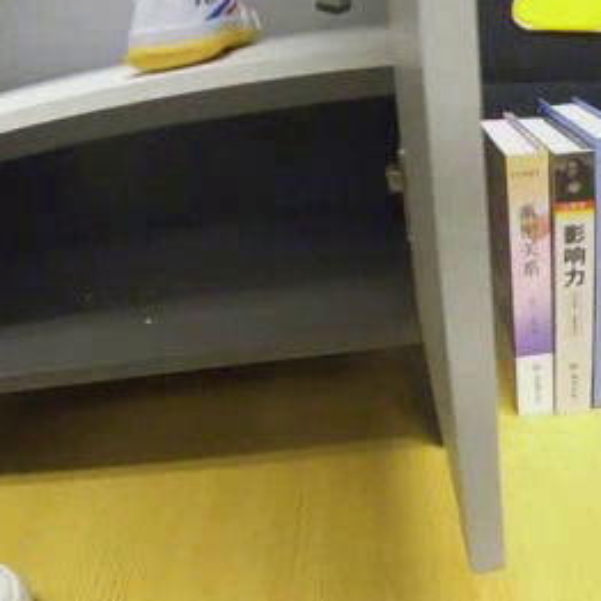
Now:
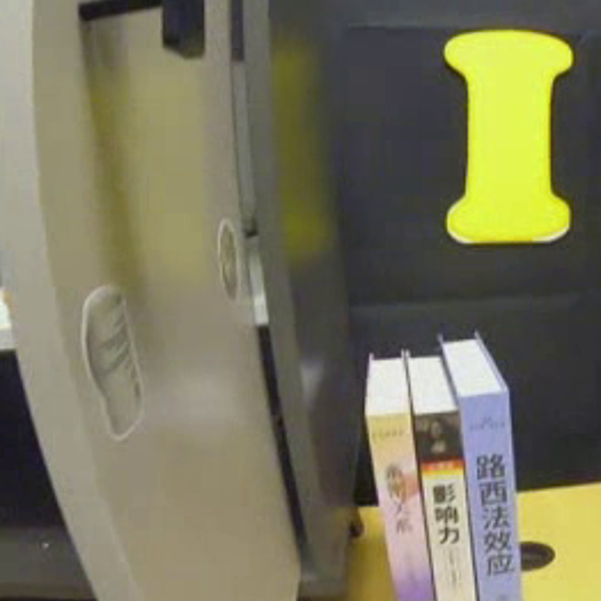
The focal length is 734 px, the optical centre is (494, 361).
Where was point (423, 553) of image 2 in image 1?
[547, 298]
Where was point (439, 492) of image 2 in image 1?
[569, 232]
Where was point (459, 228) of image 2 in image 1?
[524, 15]
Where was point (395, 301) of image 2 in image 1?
hidden
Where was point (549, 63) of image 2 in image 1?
out of view
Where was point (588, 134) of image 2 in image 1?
out of view
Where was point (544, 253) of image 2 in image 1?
out of view
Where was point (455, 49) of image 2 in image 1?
out of view
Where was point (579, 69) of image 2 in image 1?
out of view
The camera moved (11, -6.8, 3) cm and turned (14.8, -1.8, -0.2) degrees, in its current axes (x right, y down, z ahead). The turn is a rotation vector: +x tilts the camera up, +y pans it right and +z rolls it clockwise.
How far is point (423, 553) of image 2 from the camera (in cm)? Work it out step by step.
Match in image 1: (547, 298)
Lens distortion: too large to triangulate
Depth ~ 52.3 cm
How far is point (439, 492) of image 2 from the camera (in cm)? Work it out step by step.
Match in image 1: (569, 232)
Lens distortion: too large to triangulate
Depth ~ 50.6 cm
